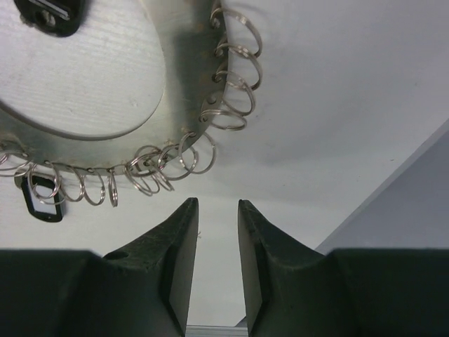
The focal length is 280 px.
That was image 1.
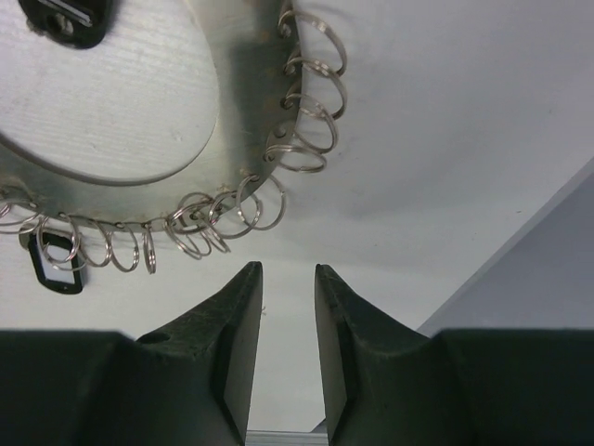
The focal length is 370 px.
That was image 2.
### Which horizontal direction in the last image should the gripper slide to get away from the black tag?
Right.

